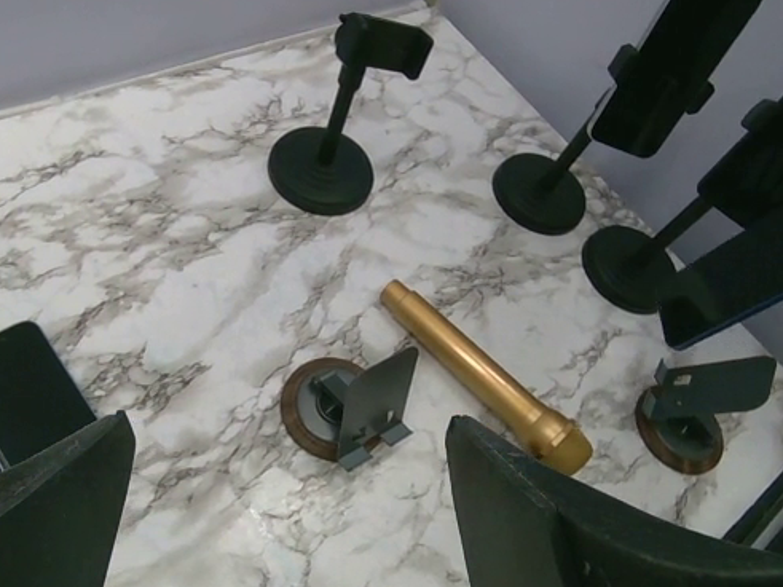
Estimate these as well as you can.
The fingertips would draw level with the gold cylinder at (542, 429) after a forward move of 21 centimeters.
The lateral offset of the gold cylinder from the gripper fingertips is 20 centimeters to the right.
